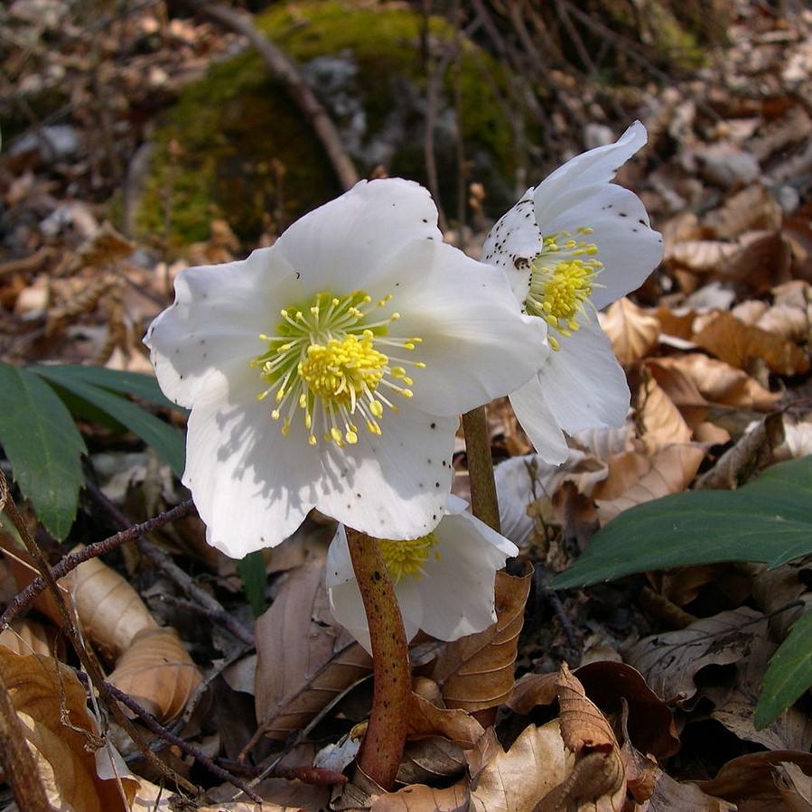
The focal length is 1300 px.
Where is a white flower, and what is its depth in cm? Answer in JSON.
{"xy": [337, 369], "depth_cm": 24.5}
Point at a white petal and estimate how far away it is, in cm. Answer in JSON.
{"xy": [247, 470], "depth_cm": 24.7}
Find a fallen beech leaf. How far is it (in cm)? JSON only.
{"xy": [302, 654], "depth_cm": 29.4}
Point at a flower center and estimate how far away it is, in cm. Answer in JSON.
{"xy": [334, 367], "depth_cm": 24.4}
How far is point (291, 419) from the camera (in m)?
0.25
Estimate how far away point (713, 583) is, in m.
0.31
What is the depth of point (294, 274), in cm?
24.3
